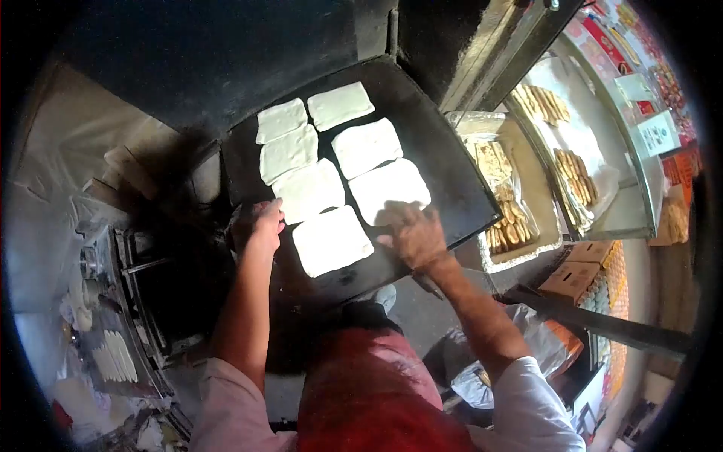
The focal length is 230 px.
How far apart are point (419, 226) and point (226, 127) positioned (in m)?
0.63

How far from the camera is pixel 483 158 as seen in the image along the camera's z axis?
0.81 meters

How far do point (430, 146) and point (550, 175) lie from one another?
53.6 centimetres

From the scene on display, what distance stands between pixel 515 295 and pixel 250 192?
1.42m

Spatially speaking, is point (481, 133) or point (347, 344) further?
point (481, 133)

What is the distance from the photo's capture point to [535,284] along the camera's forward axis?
1.05 m

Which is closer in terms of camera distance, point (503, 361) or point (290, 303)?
point (503, 361)

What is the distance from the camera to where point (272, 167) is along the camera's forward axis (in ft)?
1.81

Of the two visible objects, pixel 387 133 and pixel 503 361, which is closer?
pixel 503 361

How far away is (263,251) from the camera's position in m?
0.36

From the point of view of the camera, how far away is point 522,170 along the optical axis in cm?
79.3

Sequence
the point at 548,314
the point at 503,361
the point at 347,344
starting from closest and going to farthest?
the point at 503,361 < the point at 347,344 < the point at 548,314

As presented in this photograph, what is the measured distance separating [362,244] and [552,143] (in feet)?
2.56

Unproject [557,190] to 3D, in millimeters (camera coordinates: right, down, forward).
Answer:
(753, -146, 611)

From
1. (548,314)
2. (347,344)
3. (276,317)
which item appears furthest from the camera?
(548,314)

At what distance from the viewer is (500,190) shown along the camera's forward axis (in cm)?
87.6

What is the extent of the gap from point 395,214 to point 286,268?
0.28 meters

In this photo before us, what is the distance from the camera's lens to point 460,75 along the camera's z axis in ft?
1.56

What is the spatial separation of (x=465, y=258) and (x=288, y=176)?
1.65 m

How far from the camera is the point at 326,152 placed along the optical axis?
1.771 feet

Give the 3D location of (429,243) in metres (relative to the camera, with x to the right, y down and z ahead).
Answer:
(0.135, 0.026, 0.407)

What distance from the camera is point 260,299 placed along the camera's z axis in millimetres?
326

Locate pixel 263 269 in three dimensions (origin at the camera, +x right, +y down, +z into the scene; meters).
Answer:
(-0.151, 0.065, 0.353)
